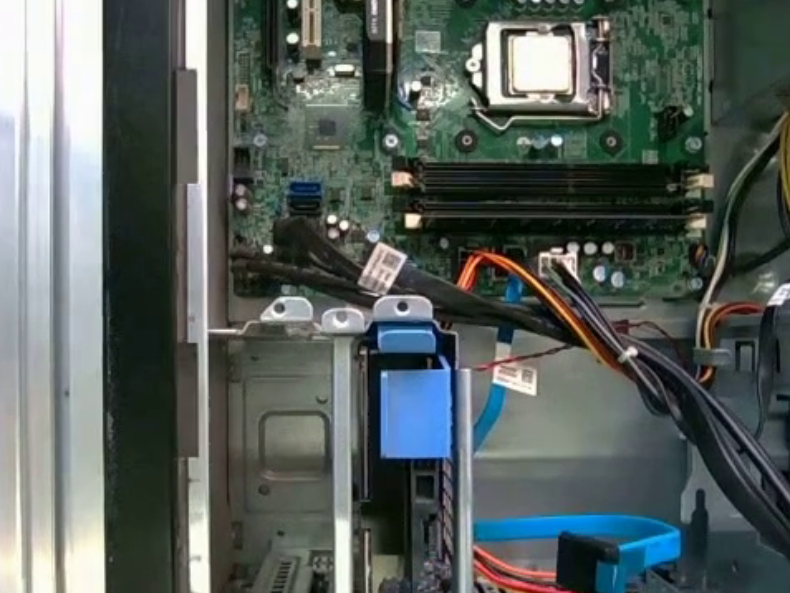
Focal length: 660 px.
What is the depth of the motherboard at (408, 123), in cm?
34.1
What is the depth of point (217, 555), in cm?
29.5
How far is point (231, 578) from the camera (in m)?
0.332
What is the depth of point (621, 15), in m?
0.336
